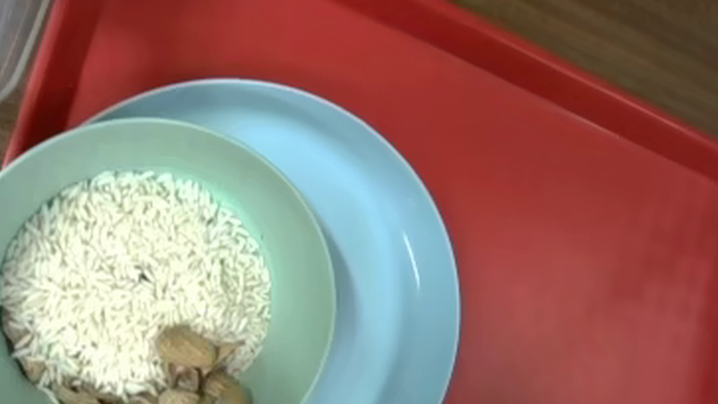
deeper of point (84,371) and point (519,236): Point (519,236)
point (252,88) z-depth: 24.4 cm
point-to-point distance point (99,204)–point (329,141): 9.1 cm
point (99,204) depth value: 22.9 cm
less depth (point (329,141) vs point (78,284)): Point (78,284)
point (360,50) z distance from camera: 28.0 cm
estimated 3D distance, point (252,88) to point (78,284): 9.4 cm
